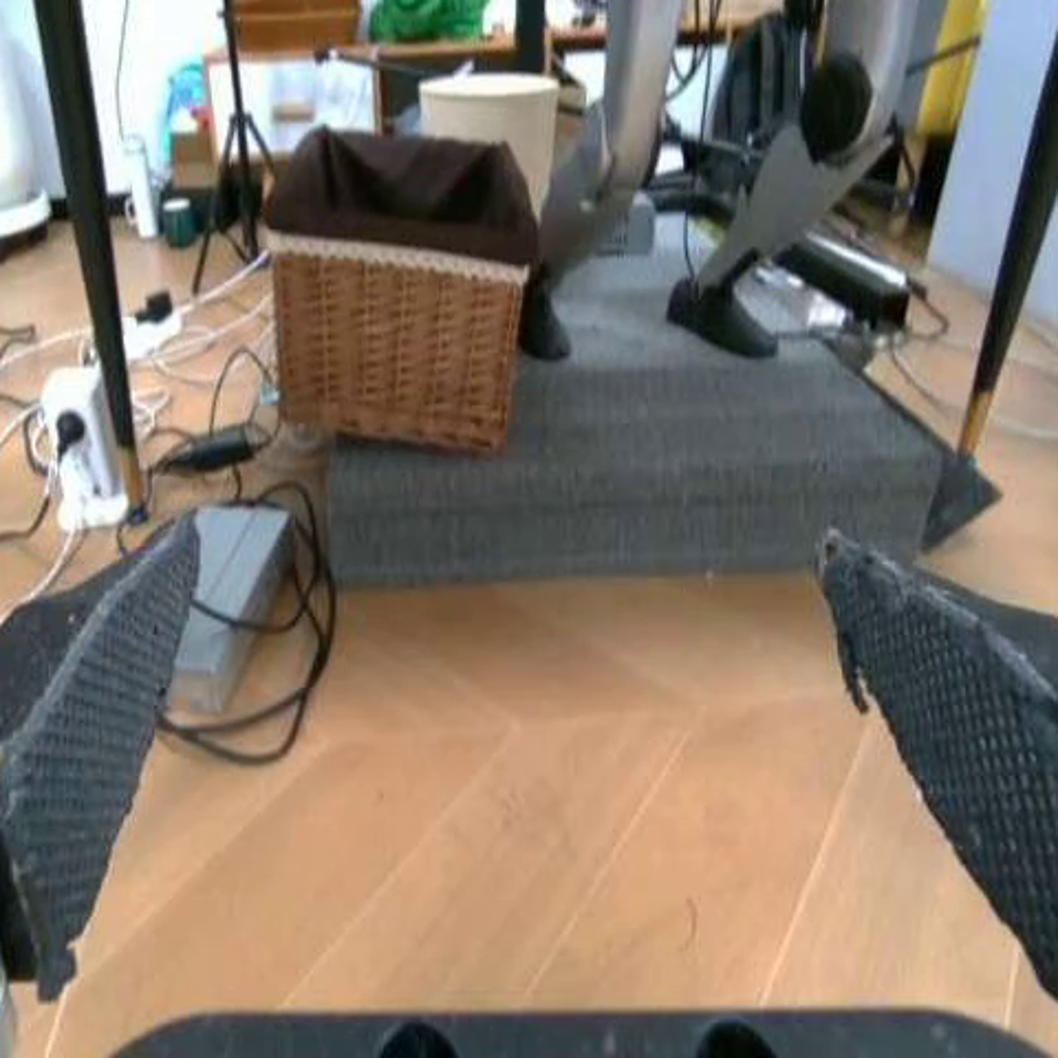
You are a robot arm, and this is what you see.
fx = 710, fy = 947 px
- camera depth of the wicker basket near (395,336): 86 cm.
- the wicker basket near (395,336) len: 29 cm.
